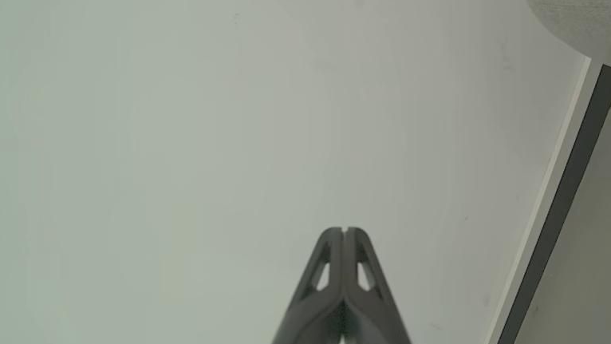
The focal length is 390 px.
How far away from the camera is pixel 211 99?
0.638 meters

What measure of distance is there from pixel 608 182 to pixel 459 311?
39.1cm

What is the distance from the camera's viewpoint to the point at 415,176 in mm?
679

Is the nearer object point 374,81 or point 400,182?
point 374,81

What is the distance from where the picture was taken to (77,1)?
0.587 meters

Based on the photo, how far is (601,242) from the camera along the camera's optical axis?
23.75 inches

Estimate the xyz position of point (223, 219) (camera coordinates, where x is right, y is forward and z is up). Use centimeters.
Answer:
(-14.6, 72.0, -8.7)

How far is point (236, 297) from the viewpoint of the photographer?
0.791 metres

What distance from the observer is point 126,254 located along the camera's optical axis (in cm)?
75.2

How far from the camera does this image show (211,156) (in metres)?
0.674

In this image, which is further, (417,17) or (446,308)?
(446,308)

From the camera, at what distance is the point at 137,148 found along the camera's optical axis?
2.201 ft

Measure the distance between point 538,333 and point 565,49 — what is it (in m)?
0.563

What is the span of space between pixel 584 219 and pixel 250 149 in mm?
608

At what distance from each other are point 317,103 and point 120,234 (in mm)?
427

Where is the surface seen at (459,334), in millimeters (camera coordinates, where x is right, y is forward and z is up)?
(348, 828, -368)

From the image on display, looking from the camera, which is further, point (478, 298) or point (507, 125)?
point (478, 298)

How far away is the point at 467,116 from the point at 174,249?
0.575 meters

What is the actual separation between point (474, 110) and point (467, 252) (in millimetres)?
287

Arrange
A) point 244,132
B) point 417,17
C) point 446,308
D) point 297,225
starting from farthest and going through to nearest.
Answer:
point 446,308, point 297,225, point 244,132, point 417,17

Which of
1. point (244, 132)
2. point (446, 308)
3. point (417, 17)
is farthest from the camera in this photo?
point (446, 308)

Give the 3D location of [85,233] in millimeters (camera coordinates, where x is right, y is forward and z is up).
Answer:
(-392, 734, -111)

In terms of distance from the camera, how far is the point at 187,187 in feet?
2.284
